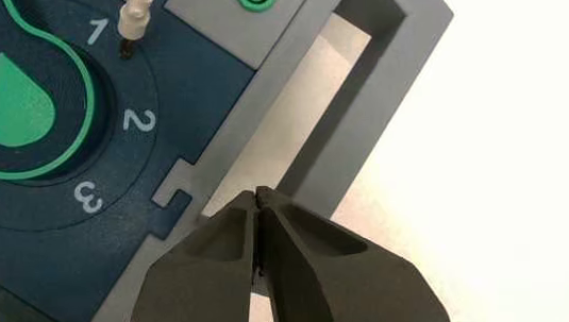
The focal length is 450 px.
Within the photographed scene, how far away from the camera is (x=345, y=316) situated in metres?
0.075

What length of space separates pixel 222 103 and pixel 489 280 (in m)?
0.193

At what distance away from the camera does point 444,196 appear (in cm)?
25.8

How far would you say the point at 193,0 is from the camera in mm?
147

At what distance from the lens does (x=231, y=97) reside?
15.2 centimetres

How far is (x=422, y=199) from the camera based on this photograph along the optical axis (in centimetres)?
25.5

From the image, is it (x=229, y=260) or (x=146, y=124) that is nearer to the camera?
(x=229, y=260)

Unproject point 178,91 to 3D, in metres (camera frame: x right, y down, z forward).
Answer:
(-0.036, -0.023, 0.147)

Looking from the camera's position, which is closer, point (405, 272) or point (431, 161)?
point (405, 272)

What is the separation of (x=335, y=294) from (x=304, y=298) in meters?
0.014

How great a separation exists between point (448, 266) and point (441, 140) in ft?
0.221

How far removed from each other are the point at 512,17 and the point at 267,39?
180mm

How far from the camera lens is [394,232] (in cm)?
25.2

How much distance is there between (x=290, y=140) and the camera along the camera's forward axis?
237 millimetres

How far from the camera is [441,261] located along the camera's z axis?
10.18 inches

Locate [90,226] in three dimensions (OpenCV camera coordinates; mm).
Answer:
(-62, 21, 141)

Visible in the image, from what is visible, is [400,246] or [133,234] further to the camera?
[400,246]
